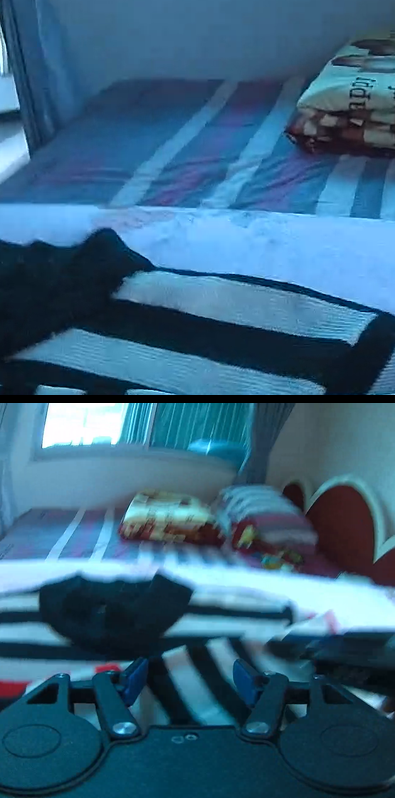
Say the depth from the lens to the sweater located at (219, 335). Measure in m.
0.184 m
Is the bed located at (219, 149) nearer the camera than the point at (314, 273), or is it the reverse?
The point at (314, 273)
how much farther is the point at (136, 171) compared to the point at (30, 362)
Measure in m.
0.916 m
